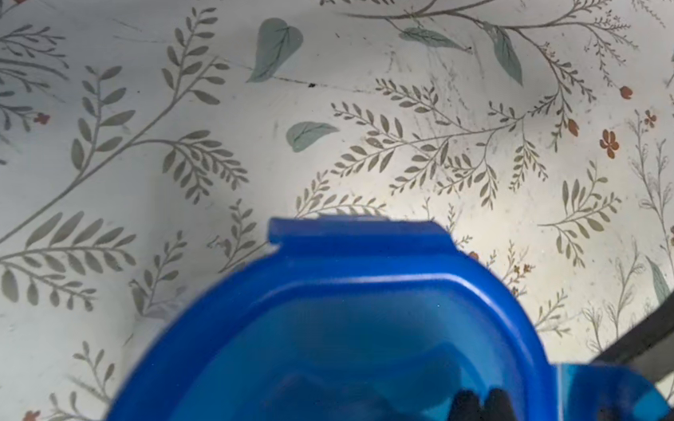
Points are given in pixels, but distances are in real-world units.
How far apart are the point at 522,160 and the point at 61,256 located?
20.6cm

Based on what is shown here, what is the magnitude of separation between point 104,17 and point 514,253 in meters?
0.210

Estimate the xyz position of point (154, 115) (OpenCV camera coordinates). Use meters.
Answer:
(-0.068, -0.037, 0.229)

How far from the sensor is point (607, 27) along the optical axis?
1.026 feet

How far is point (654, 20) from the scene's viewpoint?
1.078 ft

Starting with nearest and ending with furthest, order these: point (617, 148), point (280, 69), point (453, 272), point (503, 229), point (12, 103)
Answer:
1. point (453, 272)
2. point (12, 103)
3. point (280, 69)
4. point (503, 229)
5. point (617, 148)

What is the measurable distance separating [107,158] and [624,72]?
11.45 inches

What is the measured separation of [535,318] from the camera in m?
0.278

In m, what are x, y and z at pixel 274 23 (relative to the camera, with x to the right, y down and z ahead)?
(-0.027, -0.079, 0.245)

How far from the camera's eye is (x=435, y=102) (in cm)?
26.9

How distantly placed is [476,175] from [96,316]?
0.167 meters

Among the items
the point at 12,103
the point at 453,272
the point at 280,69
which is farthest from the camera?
the point at 280,69

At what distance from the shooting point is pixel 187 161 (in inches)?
9.13

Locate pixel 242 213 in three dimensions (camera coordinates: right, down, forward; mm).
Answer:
(-35, -1, 238)

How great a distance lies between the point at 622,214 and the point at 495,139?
101 millimetres

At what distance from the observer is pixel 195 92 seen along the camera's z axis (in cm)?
23.4

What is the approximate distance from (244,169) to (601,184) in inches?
8.09

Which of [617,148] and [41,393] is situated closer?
[41,393]

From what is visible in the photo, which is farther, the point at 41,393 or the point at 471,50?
the point at 471,50

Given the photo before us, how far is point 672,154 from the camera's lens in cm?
32.4

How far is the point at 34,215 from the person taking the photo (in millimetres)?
217

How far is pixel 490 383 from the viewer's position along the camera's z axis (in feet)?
0.336

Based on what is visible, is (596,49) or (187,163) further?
(596,49)
